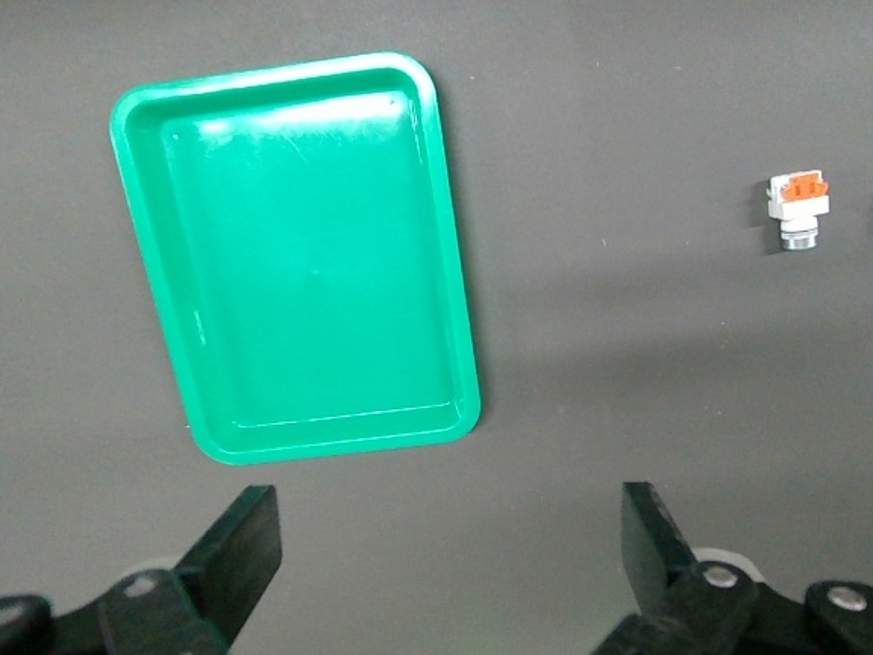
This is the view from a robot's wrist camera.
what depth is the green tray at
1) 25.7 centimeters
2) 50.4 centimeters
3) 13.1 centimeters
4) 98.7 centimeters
2
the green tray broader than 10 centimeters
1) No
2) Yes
2
